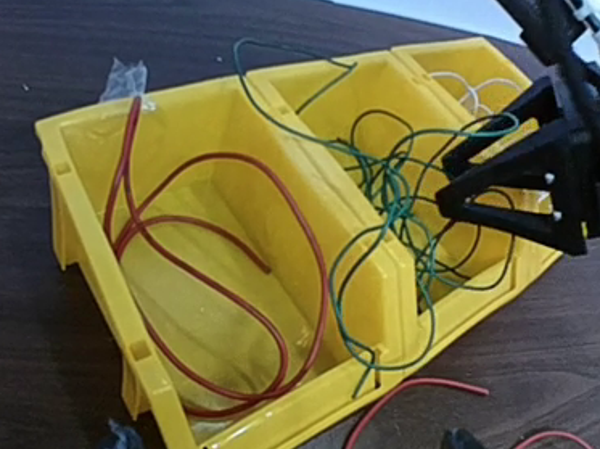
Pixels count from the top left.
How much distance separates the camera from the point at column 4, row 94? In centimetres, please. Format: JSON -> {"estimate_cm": 33.2}
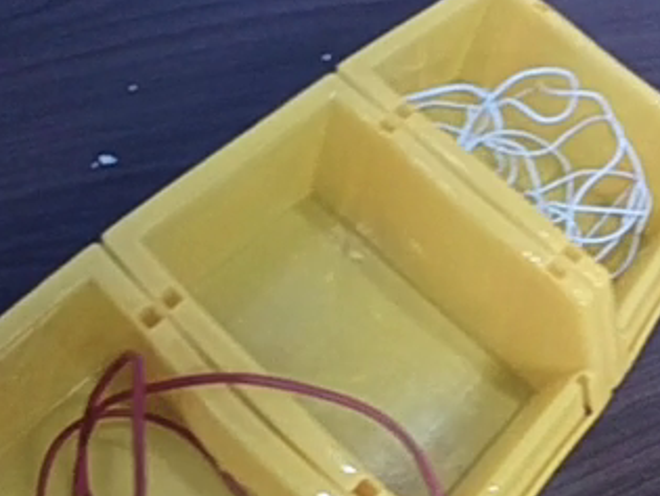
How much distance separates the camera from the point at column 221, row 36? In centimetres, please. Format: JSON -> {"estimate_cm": 39.0}
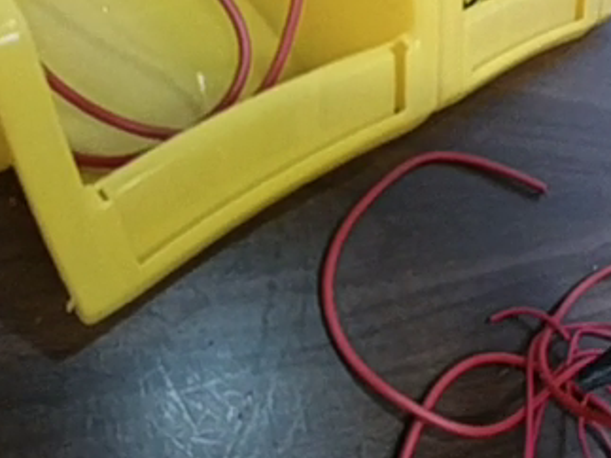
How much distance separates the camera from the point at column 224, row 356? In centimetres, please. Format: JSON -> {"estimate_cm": 16.6}
